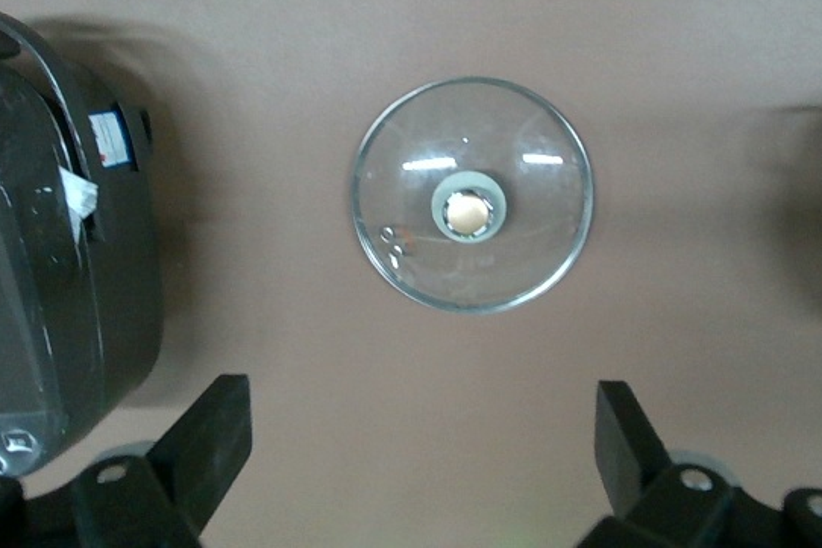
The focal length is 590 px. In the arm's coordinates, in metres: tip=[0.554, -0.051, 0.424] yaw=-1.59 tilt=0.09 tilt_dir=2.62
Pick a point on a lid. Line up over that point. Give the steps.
Lid: pixel (469, 213)
Going straight down, the gripper lands at: (467, 190)
Error right in the image ≈ 0.001 m
Error up in the image ≈ -0.018 m
Image right, in the arm's axes = (cos(yaw), sin(yaw)) = (cos(-1.59), sin(-1.59)) = (-0.019, -1.000)
Image up, in the arm's axes = (-sin(yaw), cos(yaw)) = (1.000, -0.019)
Move = error right · image right + error up · image up = 0.001 · (-0.019, -1.000) + (-0.018) · (1.000, -0.019) = (-0.018, -0.001) m
New position = tip + move = (0.554, -0.051) + (-0.018, -0.001) = (0.536, -0.052) m
Length of the move = √((-0.018)² + (-0.001)²) = 0.018 m
Already lined up (within 0.02 m)? 0.018 < 0.02, so yes
